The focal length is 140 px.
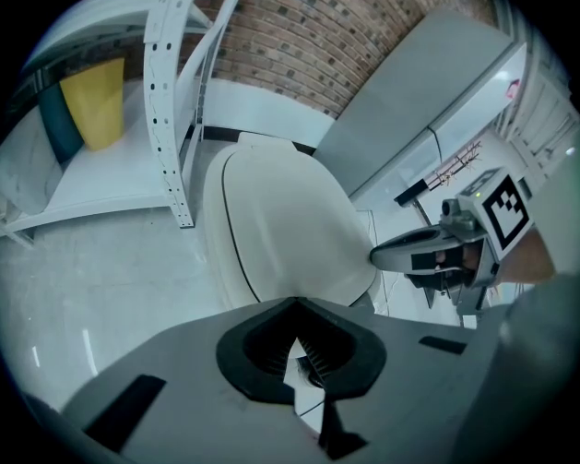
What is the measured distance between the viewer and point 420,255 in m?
0.103

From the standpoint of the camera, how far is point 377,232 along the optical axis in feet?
3.330

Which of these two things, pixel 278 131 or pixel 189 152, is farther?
pixel 278 131

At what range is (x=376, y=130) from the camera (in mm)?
577

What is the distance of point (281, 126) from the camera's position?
2.587 feet

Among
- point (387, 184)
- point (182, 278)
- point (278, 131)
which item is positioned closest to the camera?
point (182, 278)

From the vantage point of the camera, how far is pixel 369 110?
57.4 centimetres

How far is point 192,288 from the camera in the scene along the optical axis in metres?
0.401

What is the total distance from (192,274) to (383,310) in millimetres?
1054

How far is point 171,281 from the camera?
0.379 metres

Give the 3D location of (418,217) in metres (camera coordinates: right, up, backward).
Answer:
(1.833, 0.210, -1.559)

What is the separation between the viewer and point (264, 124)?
0.745 meters

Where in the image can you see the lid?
[282, 228]

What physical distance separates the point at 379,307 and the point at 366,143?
3.289ft

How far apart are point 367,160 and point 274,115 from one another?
2.039ft

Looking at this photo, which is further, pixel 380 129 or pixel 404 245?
pixel 380 129

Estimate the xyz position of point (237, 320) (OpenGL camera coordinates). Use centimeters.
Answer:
(-2.8, -4.7, -6.5)

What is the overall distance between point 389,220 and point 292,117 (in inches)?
47.99
